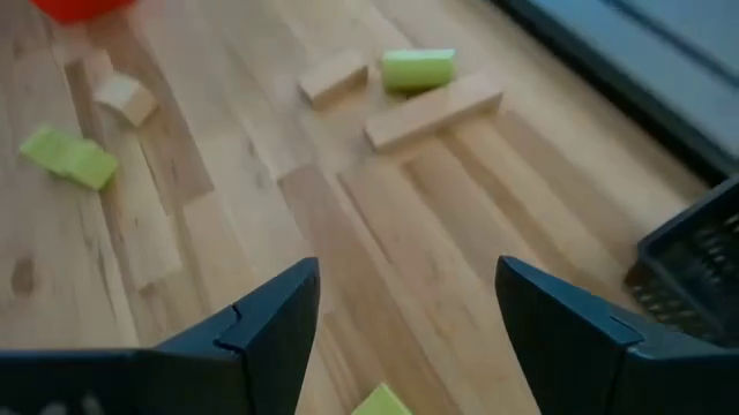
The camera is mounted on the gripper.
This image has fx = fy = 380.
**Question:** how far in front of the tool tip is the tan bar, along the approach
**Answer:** Around 8.7 inches.

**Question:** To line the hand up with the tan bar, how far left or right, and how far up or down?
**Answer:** Right: 1.4 inches / up: 0.8 inches.

